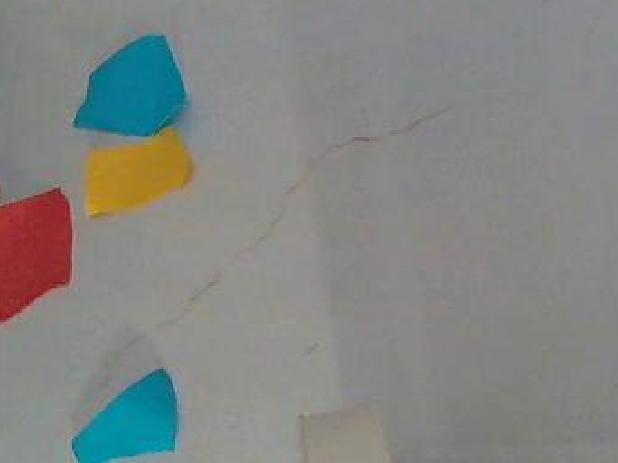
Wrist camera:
### At what distance from the camera does the surface at (459, 371) appear? Tell me briefly.
Looks like 26.9 cm.

### the camera and the surface at (389, 201) less than 40 cm apart? Return a boolean.
true

### Please determine how far apart the surface at (259, 84) and the surface at (389, 201) are. Tell me briefly.
It's about 10.7 cm.

### How far does the surface at (62, 313) sit from the surface at (459, 371)? Tell me briefly.
It's about 19.0 cm.

